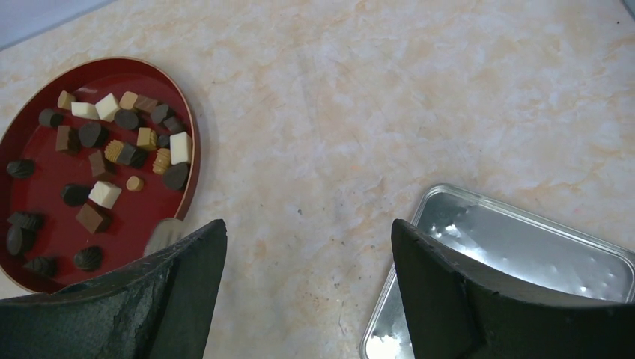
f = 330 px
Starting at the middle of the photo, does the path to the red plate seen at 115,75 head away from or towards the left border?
towards
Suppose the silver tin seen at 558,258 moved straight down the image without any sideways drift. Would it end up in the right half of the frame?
yes
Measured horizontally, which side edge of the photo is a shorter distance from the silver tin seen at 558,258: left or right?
right
